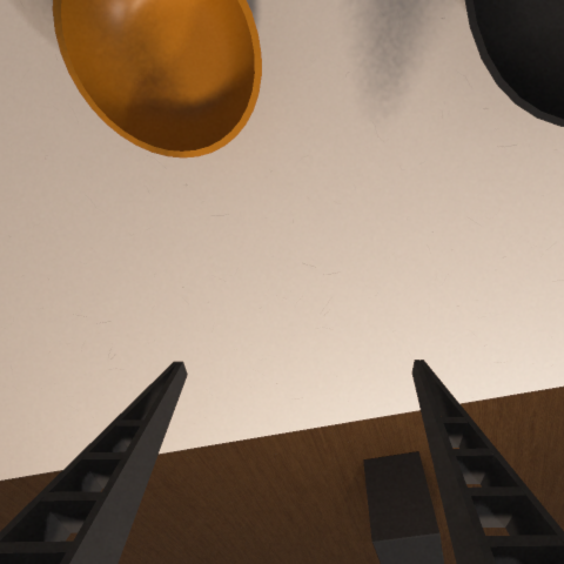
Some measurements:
Find the left/right offset of the bowl seen at <163, 68> relative to the tips of the gripper. Use a full sentence.
Answer: The side offset from the fingertips to the bowl seen at <163, 68> works out to 6.7 centimetres left.
Which is nearer to the fingers' tips: pixel <317, 311> or pixel <503, 351>? Use a full sentence.
Answer: Weighing pixel <317, 311> against pixel <503, 351>, the one closer to the hand is pixel <317, 311>.
Robot, how far forward along the gripper's axis is the bowl seen at <163, 68> from your fingertips? Use a full sentence.
Answer: Looking down the gripper's axis, the fingertips are behind the bowl seen at <163, 68> by 10.3 centimetres.
